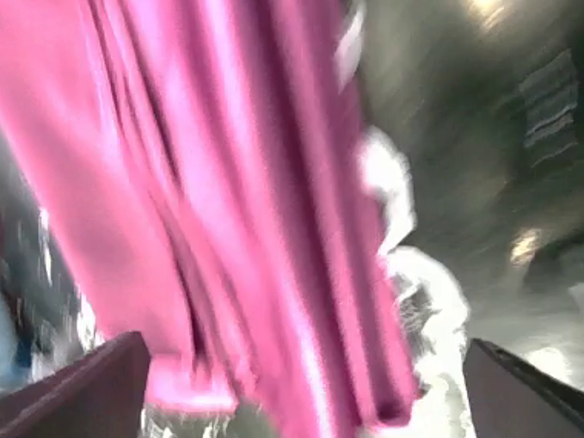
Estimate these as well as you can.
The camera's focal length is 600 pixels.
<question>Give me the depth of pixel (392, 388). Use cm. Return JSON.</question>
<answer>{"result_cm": 18.9}</answer>
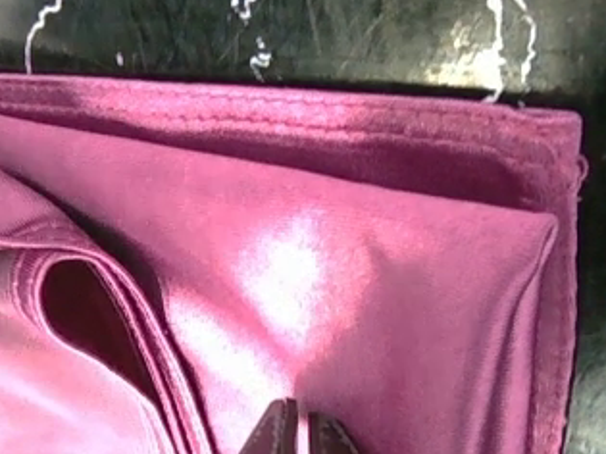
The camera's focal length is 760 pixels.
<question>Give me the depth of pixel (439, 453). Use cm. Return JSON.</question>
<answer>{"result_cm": 11.6}</answer>
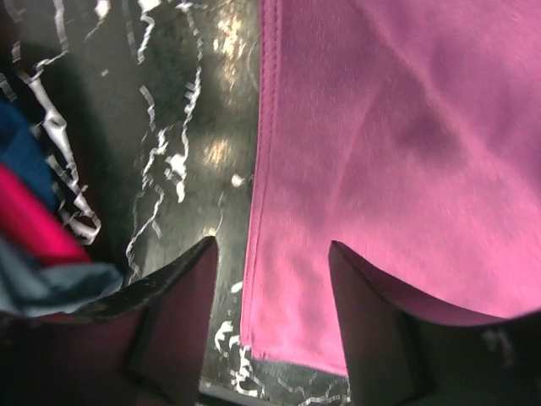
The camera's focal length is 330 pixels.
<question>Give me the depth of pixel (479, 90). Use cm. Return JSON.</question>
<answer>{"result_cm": 11.9}</answer>
